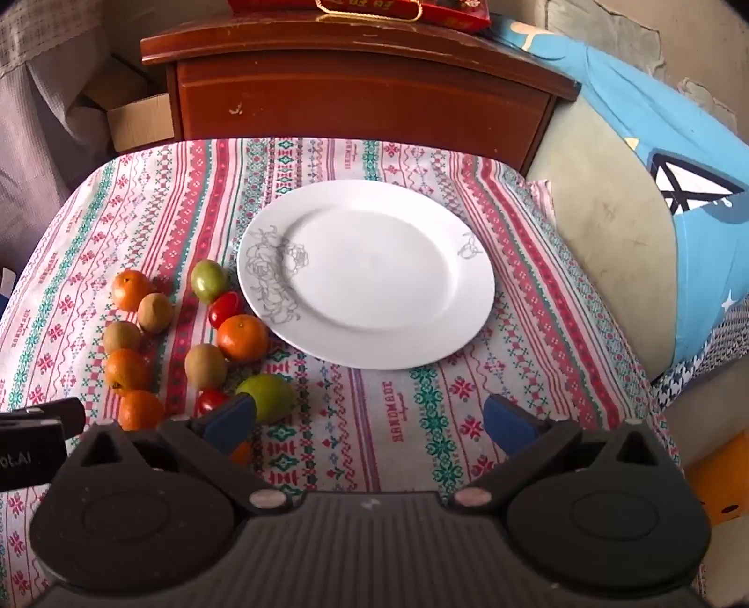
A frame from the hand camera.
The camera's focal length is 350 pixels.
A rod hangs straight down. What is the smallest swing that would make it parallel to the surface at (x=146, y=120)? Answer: 14 deg.
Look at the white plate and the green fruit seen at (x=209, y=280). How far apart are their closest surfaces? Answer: 0.010 meters.
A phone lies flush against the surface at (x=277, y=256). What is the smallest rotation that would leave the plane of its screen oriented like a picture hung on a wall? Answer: 66 deg.
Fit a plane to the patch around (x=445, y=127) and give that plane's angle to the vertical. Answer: 1 deg.
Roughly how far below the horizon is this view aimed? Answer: 51 deg.
